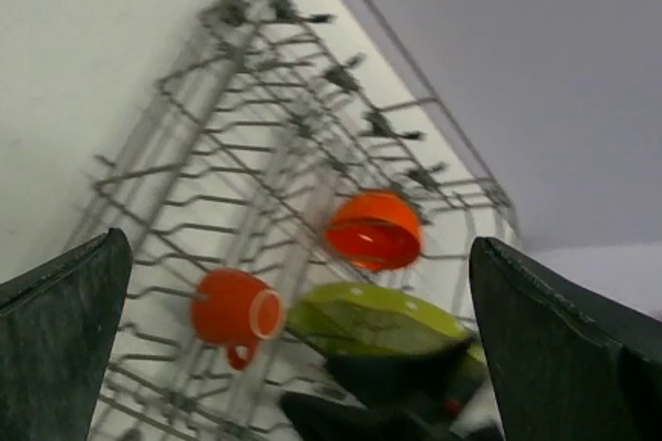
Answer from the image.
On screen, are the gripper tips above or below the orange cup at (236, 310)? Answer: above
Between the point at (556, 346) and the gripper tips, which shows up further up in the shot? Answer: the gripper tips
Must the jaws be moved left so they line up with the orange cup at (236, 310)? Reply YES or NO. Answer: YES
